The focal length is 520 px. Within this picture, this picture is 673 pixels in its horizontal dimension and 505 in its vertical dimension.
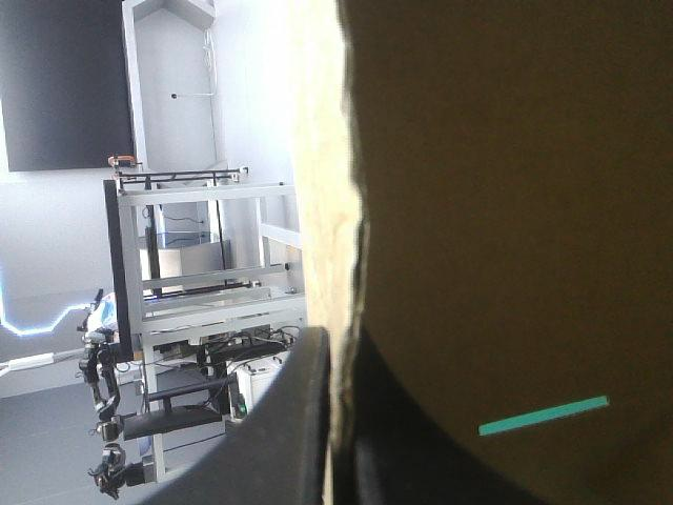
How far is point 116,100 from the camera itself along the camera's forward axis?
4210mm

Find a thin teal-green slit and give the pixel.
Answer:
[542,416]

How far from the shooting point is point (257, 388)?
2381mm

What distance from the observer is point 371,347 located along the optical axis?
0.104m

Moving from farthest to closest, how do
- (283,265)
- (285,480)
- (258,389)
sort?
(283,265) → (258,389) → (285,480)

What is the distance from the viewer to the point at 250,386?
2.366 metres

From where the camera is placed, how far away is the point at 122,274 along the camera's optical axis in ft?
6.758

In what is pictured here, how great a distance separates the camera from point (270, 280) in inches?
150.02

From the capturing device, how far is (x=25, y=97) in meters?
3.889

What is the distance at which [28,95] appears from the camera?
3903mm

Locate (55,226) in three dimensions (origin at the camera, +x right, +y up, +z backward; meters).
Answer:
(-2.059, 0.000, -3.897)

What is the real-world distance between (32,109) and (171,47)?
141.7 cm

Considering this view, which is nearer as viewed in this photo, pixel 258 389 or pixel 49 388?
pixel 258 389

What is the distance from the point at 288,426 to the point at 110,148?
446.0cm

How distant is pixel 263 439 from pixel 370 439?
0.049ft

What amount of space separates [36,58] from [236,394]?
3.094 meters

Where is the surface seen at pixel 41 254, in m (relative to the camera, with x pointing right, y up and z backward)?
(-2.125, -0.201, -3.836)
